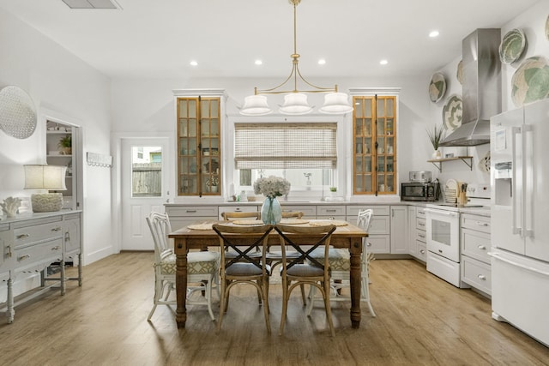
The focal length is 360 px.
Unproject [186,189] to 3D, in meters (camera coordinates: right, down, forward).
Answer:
(-1.42, 0.10, 5.81)

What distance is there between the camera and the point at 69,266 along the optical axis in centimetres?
526

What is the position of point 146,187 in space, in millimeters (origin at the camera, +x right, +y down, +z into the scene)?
(-2277, 76, 6391)

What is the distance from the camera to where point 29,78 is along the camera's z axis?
4.17 meters

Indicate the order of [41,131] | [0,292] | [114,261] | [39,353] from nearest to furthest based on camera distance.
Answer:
[39,353] → [0,292] → [41,131] → [114,261]

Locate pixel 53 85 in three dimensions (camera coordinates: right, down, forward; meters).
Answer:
(-2.84, -1.26, 4.62)

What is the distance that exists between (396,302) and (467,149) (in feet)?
8.86

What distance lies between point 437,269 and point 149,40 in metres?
4.70

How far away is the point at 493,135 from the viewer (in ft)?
10.4

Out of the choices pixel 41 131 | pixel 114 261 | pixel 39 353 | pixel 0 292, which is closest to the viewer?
pixel 39 353

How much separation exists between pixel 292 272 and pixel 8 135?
330 centimetres

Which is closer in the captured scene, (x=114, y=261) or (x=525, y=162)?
(x=525, y=162)

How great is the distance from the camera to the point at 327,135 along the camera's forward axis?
621 cm

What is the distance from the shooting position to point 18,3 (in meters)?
3.62

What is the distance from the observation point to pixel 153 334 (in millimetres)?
2859

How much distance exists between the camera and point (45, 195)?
388cm

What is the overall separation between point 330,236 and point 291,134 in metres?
3.61

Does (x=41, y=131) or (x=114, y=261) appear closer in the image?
(x=41, y=131)

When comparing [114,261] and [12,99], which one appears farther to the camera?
[114,261]

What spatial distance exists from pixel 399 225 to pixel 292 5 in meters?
3.60

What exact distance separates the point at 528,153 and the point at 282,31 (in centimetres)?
292

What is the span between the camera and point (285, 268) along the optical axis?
291cm

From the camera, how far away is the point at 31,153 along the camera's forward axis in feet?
13.6
